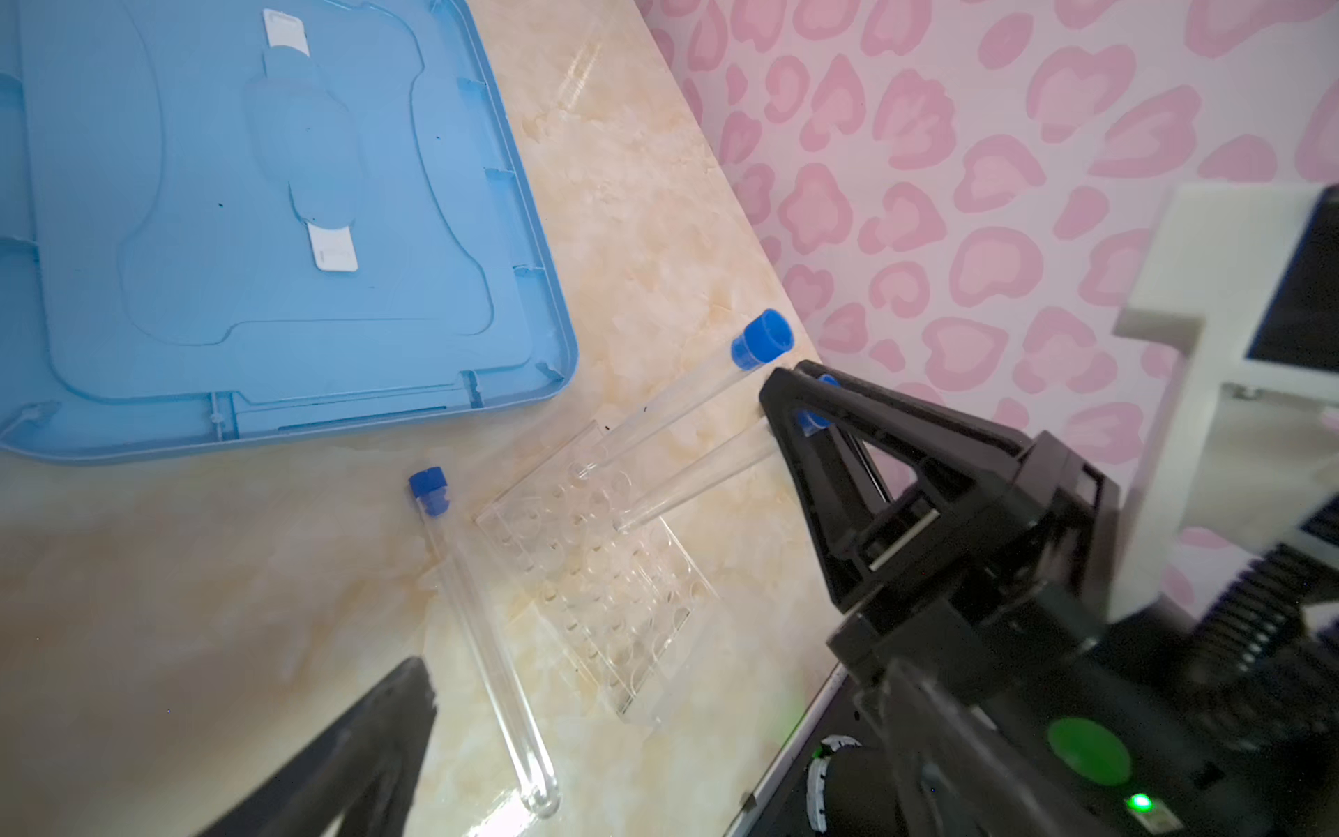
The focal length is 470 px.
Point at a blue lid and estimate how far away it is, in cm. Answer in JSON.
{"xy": [764, 341], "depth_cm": 16.7}
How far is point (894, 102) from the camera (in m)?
0.455
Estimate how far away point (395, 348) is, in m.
0.248
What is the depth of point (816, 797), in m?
0.283
